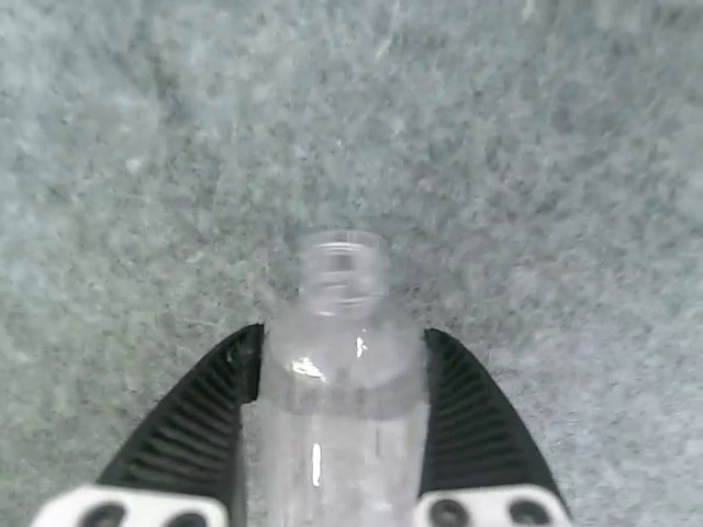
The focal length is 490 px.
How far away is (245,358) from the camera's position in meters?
0.114

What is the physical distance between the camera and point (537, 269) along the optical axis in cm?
13.5

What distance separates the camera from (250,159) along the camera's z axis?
12.1cm

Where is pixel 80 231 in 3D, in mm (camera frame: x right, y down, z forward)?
(-70, -8, 125)

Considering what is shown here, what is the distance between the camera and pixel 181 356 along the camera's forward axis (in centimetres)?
13.9

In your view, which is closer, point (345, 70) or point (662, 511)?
point (345, 70)

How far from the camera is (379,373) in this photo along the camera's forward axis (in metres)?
0.127

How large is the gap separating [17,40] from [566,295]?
149 millimetres

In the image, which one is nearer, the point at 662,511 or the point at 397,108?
the point at 397,108

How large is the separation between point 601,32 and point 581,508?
0.145 m

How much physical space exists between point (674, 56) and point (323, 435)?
0.127 metres

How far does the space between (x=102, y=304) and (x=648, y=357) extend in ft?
0.509

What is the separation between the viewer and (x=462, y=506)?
77 millimetres

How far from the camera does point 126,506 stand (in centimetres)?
7.3

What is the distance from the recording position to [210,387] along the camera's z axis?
104 mm

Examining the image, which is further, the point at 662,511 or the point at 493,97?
the point at 662,511

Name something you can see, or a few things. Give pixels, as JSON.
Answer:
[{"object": "clear bottle", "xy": [338, 373]}]

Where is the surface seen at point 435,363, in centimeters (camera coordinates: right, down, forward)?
(1.8, 2.4, 11.7)
